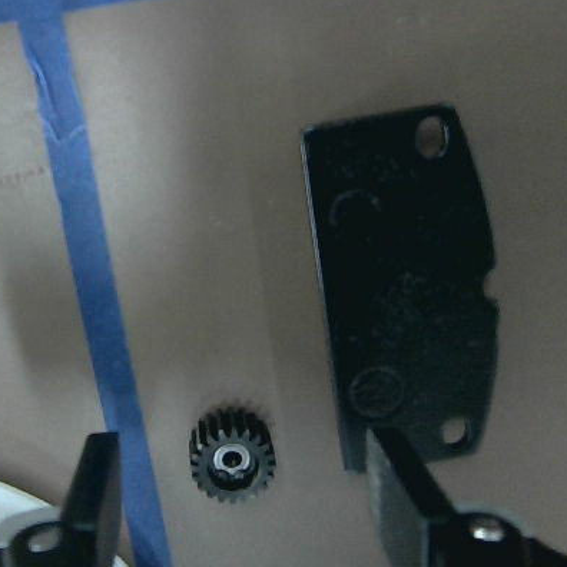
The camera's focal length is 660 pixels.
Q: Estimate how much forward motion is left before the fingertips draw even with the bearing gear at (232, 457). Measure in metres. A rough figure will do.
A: About 0.01 metres.
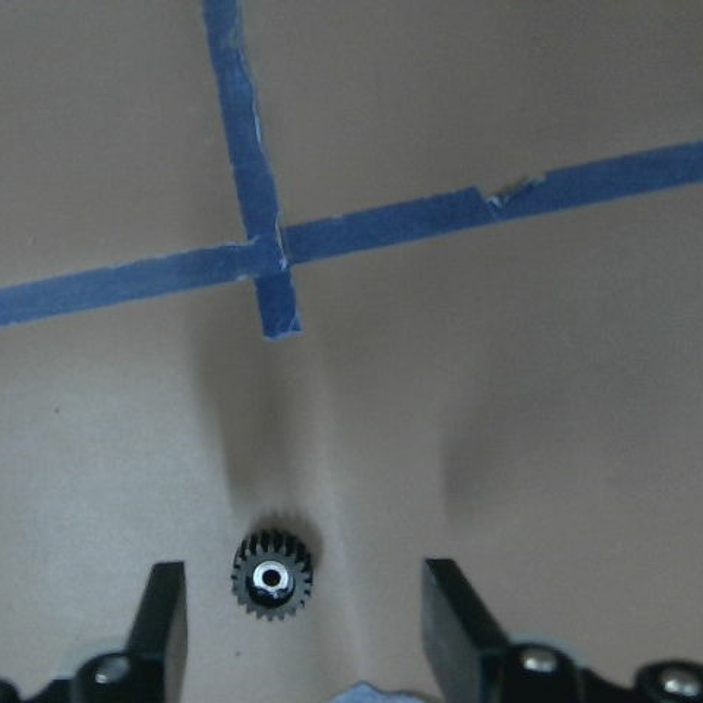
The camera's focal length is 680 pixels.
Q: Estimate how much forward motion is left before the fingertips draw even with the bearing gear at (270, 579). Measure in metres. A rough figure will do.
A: About 0.02 metres.
